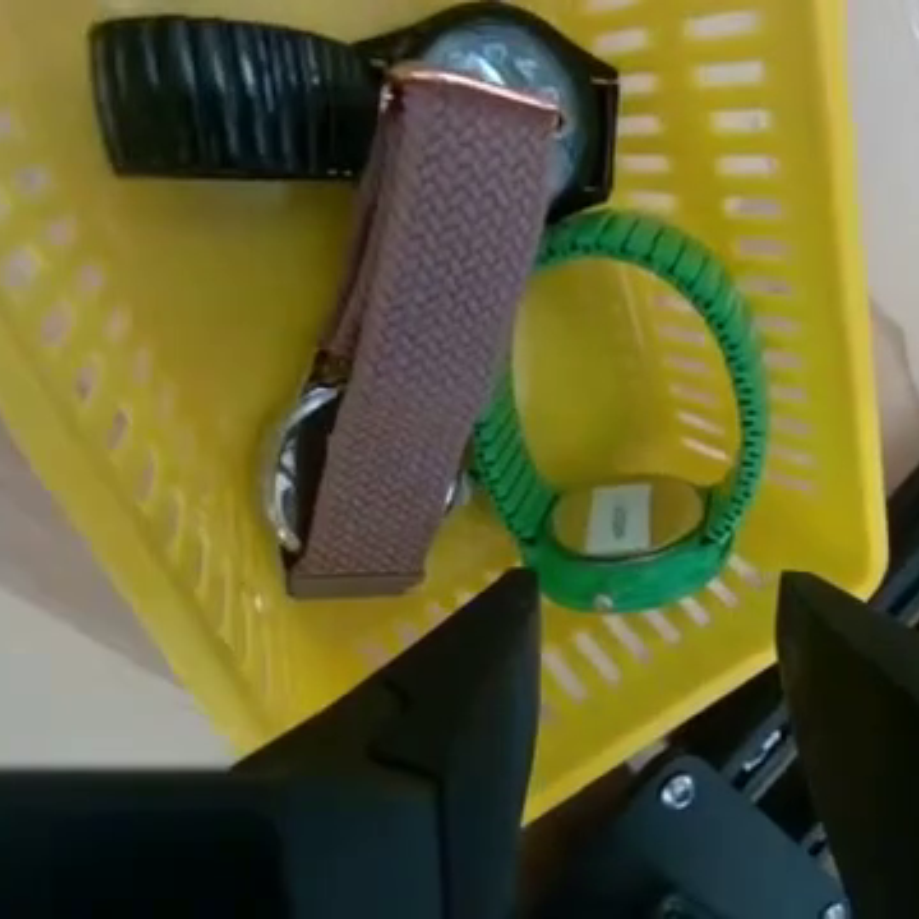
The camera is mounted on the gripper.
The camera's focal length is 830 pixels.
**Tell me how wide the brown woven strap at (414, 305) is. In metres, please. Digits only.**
0.027

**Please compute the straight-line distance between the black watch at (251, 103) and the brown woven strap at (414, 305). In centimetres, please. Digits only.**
3.2

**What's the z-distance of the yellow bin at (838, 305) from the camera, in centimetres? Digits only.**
13.3

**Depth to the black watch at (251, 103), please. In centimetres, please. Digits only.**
10.3

